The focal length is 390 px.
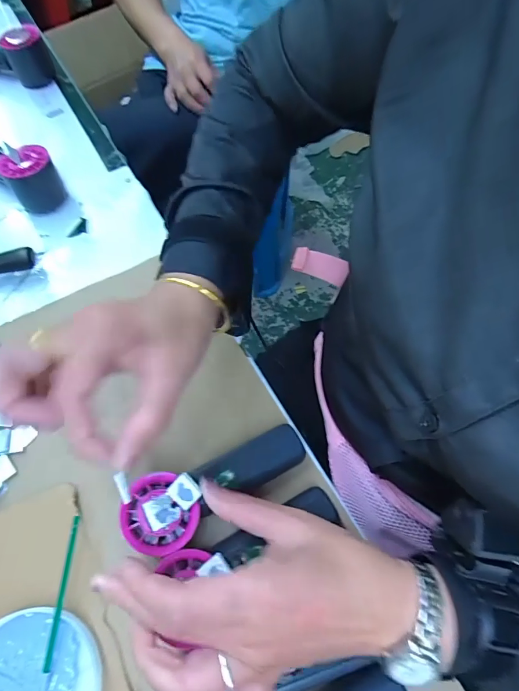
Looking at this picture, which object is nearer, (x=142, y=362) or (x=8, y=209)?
(x=142, y=362)

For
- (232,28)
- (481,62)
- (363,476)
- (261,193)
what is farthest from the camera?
(232,28)

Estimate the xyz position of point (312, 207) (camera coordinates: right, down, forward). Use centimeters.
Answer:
(19.0, -50.5, 146.1)

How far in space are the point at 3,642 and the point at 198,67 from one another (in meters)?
0.82

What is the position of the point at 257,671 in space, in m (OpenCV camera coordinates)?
(-0.001, 0.173, 0.203)

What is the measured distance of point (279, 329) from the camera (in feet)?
4.09

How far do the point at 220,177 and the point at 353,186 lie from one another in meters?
1.37

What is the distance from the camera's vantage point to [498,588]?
246mm

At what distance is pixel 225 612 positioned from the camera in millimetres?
193

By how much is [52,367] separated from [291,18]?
0.28 meters

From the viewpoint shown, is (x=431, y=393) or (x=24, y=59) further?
(x=24, y=59)

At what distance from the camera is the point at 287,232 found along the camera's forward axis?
139.4cm

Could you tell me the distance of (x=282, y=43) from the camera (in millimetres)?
277

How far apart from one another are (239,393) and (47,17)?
1.78 m

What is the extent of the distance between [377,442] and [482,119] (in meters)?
0.23

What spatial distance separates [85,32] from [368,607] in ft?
4.90

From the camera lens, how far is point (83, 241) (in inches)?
17.66

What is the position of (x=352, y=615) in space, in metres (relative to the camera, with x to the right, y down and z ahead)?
(0.050, 0.149, 0.215)

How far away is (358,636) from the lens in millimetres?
217

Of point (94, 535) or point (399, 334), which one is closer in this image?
point (399, 334)

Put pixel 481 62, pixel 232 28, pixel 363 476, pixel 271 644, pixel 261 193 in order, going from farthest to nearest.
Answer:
pixel 232 28 > pixel 363 476 > pixel 261 193 > pixel 271 644 > pixel 481 62

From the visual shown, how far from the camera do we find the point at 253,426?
38.7 centimetres

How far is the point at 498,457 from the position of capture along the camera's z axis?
0.20 metres
